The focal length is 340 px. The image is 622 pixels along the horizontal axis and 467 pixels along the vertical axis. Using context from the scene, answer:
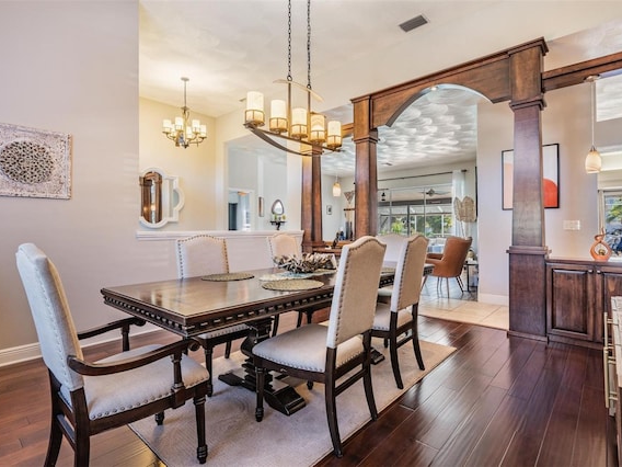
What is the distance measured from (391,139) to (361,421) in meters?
5.97

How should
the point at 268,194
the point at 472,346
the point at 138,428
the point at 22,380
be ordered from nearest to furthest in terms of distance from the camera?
the point at 138,428 → the point at 22,380 → the point at 472,346 → the point at 268,194

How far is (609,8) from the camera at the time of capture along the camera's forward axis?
287 cm

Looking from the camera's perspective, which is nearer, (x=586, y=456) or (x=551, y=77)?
(x=586, y=456)

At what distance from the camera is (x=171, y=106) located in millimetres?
6385

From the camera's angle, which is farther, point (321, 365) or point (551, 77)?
point (551, 77)

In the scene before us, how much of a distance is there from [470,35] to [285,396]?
159 inches

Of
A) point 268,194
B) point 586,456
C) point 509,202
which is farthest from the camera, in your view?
point 268,194

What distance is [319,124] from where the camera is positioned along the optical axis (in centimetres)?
315

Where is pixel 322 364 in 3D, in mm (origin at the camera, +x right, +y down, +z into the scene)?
(62, 661, 1707)

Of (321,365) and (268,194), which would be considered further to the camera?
(268,194)

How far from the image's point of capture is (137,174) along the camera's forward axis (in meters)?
3.66

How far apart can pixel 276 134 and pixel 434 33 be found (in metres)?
2.52

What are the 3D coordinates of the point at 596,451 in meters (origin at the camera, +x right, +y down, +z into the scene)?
(1.40, 1.06, 1.60)

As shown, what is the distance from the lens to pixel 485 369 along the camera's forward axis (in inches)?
101

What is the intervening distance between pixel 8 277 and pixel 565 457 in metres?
4.09

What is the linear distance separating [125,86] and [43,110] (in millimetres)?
791

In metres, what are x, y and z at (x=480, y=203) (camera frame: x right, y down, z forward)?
(2.55, -0.45, 4.96)

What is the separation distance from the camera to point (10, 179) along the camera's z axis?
2921mm

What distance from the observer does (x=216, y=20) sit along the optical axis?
151 inches

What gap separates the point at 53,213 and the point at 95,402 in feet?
8.15

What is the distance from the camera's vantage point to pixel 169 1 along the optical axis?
358 cm

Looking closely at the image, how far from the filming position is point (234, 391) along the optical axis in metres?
2.32
